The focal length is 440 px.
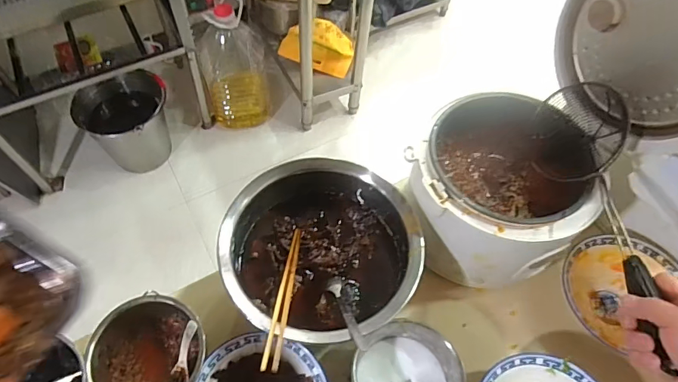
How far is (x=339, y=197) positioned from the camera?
74.4cm

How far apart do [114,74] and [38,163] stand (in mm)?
497

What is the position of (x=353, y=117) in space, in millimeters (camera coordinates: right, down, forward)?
(56, -311, 1908)

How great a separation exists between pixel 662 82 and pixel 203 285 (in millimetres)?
700

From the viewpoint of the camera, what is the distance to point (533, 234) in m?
0.598

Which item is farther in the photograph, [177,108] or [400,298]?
[177,108]

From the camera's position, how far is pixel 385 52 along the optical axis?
2.135 m

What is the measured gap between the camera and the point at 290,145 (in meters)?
1.823

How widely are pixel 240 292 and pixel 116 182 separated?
129.7 cm

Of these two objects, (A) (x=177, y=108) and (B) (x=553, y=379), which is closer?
(B) (x=553, y=379)

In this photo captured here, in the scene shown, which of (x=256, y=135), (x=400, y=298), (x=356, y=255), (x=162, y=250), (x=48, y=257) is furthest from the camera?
(x=256, y=135)

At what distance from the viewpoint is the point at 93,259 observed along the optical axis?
1470mm

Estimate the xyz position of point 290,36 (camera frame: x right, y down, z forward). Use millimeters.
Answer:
(-188, -587, 1688)

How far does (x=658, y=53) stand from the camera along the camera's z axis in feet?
1.895

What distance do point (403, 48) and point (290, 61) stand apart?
26.98 inches

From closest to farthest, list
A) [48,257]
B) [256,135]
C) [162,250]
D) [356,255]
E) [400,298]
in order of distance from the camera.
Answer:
[48,257]
[400,298]
[356,255]
[162,250]
[256,135]

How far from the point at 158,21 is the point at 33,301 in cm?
178.8

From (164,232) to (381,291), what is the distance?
3.807 ft

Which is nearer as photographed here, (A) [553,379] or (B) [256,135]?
(A) [553,379]

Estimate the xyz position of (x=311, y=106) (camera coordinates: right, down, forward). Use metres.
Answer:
(-0.113, -0.334, 1.760)

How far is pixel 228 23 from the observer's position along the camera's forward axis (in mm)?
1542

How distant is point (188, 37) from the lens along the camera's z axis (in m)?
1.430

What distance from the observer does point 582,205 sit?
61.1cm
